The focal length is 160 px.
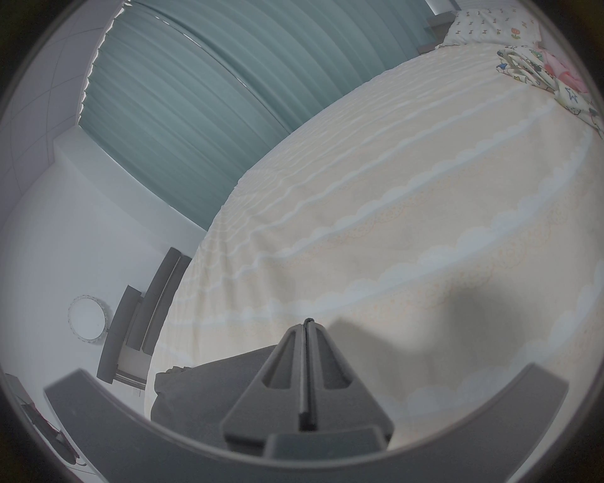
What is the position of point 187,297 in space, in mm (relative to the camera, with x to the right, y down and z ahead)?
(-315, 153, 383)

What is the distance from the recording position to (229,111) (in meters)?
1.053

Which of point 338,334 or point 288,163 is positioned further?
point 288,163

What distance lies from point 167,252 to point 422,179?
224.6 centimetres

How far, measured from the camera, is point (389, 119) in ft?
0.734

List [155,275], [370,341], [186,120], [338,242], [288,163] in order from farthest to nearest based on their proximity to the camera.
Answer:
[155,275]
[186,120]
[288,163]
[338,242]
[370,341]

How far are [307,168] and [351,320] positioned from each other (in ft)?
0.989

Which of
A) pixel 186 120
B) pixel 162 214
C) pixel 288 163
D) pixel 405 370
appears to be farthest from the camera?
pixel 162 214

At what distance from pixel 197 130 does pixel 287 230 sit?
164.5 centimetres

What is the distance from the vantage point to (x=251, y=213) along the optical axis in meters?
0.388

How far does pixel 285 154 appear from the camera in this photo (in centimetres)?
56.6

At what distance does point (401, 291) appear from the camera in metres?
0.091

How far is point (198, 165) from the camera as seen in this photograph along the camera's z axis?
4.613 feet

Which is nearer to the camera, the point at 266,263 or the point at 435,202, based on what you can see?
the point at 435,202

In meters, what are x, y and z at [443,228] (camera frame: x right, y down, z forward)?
(0.099, -0.010, 0.091)

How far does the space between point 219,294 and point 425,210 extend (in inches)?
11.90

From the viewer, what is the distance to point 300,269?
0.165m

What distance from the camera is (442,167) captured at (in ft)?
0.369

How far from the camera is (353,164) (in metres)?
0.213

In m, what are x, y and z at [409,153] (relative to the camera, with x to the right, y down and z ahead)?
(0.123, -0.101, 0.151)

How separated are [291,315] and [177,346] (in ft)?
1.095

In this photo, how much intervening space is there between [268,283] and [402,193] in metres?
0.168

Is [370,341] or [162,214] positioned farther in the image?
[162,214]
